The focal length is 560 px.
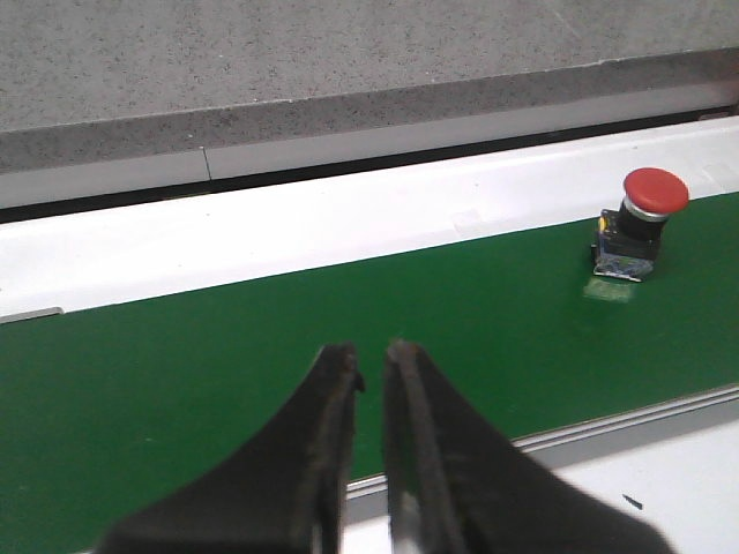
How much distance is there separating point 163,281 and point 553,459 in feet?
1.060

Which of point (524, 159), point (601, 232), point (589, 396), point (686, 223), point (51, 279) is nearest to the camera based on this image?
point (589, 396)

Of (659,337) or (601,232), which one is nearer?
(659,337)

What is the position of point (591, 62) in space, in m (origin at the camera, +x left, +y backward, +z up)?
(-0.205, -0.530, 0.175)

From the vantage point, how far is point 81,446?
0.306 metres

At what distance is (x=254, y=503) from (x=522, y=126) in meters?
0.572

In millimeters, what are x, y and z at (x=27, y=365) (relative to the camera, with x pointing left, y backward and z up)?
(203, -337, -67)

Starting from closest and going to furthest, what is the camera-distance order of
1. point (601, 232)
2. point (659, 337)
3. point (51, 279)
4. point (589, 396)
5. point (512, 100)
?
point (589, 396) → point (659, 337) → point (601, 232) → point (51, 279) → point (512, 100)

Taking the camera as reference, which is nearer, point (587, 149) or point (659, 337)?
point (659, 337)

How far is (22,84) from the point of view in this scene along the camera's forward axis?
1.559ft

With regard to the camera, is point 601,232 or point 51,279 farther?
point 51,279

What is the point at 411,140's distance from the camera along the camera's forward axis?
1.835 ft

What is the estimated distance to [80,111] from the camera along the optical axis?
1.490ft

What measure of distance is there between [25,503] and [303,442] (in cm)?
28.5

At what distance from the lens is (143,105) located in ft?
1.516

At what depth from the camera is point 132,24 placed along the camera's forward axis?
0.547m

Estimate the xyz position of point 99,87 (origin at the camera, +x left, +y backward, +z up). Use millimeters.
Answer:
(226, -477, 137)

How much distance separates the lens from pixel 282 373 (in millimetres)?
338

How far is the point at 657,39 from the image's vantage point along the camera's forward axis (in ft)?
1.843

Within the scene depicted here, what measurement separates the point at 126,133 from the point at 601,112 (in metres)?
0.462

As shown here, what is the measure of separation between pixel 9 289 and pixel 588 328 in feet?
1.425

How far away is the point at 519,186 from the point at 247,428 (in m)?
0.360

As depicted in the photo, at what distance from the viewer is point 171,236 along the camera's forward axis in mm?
496
